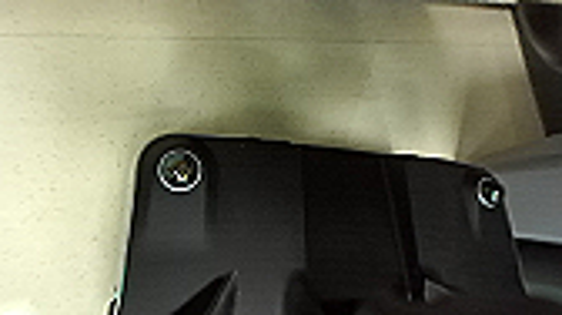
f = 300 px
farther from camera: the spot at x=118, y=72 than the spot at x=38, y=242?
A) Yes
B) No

A

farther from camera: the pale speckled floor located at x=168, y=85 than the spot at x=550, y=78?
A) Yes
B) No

B

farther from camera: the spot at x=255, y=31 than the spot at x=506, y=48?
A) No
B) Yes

A

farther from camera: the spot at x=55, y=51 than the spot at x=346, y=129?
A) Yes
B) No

B

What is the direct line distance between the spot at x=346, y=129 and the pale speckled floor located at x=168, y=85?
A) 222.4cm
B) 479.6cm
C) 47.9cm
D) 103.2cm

C

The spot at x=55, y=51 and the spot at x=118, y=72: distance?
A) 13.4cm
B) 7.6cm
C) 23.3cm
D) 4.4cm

A

